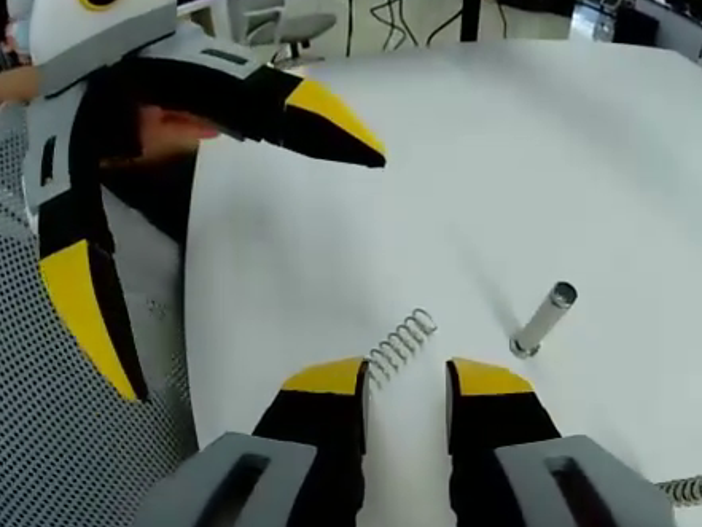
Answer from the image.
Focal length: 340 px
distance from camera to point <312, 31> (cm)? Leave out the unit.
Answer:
158.6
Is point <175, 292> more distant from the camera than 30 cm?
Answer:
No.
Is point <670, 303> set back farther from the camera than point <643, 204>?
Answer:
No.
